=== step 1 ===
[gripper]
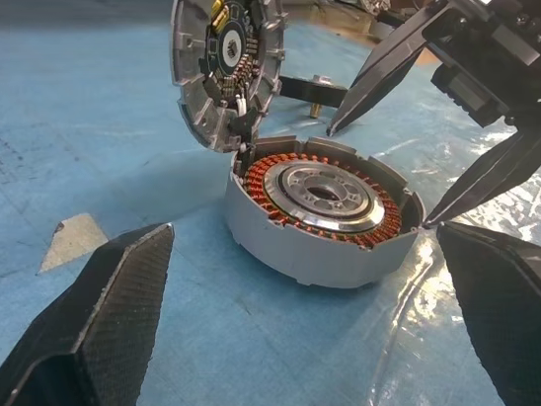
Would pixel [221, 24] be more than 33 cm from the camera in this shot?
No.
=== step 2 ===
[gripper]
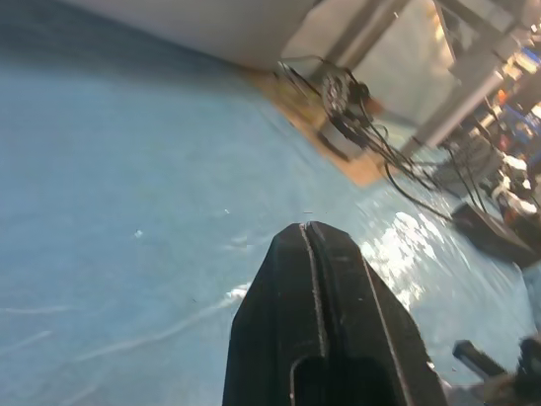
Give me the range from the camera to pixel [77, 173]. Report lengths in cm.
24.9
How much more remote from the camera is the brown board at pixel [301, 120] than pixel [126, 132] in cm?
36.2
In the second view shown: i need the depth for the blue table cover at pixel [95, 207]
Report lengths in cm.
23.7
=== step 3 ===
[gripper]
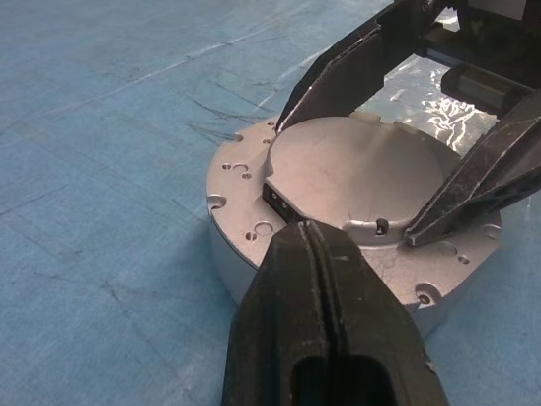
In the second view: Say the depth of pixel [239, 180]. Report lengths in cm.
37.7
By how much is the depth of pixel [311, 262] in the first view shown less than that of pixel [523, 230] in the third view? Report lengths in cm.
2.4
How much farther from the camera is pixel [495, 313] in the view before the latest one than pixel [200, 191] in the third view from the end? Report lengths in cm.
34.5
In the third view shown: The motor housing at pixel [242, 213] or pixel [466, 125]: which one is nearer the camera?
motor housing at pixel [242, 213]
